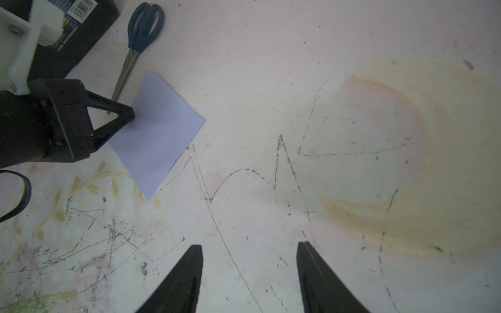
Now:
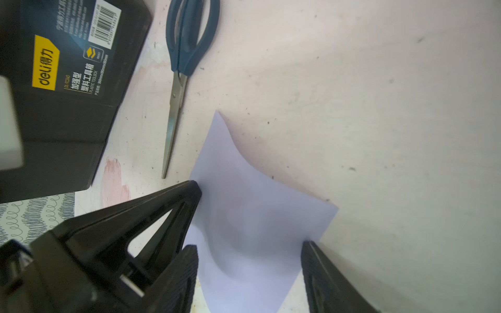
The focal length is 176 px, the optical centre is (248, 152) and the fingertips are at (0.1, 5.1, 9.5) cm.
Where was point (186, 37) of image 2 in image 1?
[141, 31]
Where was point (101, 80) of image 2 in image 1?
[66, 41]
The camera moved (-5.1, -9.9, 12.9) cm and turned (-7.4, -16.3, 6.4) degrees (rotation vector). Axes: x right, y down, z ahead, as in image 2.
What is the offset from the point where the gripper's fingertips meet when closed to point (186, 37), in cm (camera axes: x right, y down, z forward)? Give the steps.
In image 1: (141, 31)
Lens distortion: small, but non-square pixels can throw off triangulation
Depth ≈ 14.9 cm
Right of the camera ≈ -5.3 cm
Down from the camera ≈ -9.2 cm
Offset = (right, down, depth) − fingertips = (-5.3, -9.2, 14.9) − (0.1, 5.1, 9.5) = (-5.4, -14.3, 5.4) cm
Between the fingers? no
